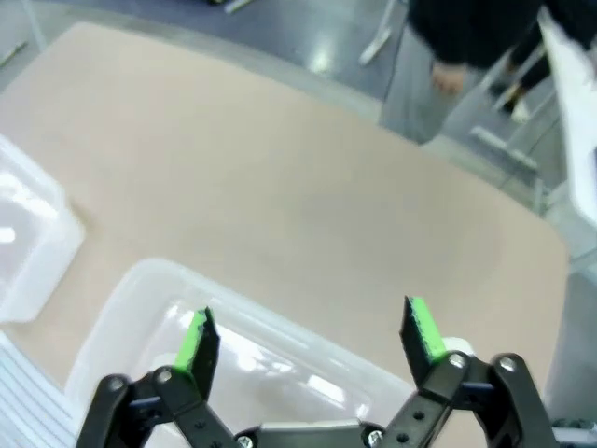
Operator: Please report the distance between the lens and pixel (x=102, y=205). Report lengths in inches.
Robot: Approx. 17.0 inches
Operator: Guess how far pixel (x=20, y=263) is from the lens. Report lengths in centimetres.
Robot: Approx. 38.8 centimetres
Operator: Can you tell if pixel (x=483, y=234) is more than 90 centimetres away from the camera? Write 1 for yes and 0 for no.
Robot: 0
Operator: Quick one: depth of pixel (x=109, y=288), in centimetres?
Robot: Approx. 39.3 centimetres
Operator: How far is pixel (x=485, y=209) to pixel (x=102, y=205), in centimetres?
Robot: Approx. 58.6 centimetres
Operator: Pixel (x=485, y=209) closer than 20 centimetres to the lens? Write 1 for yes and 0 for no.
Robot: 0
